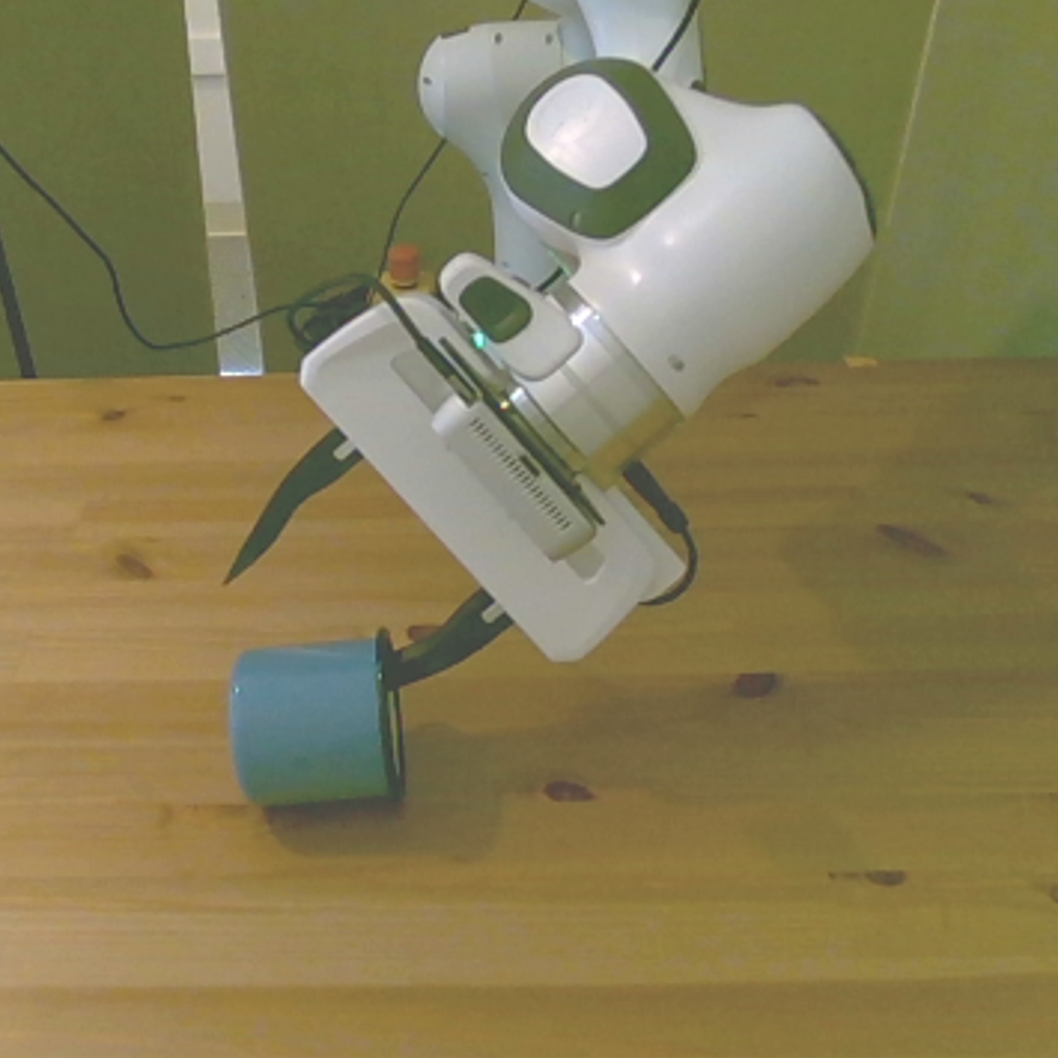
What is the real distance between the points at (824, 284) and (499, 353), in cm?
14.4
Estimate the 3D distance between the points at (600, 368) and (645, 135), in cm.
10.7
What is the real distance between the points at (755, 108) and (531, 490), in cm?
20.0
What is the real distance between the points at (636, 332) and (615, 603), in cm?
13.3
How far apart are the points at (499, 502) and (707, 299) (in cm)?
13.3
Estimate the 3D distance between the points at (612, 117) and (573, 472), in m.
0.164
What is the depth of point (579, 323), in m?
0.524
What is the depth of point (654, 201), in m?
0.527
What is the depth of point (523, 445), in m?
0.553
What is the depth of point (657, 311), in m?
0.515
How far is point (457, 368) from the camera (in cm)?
54.8
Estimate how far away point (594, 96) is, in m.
0.550
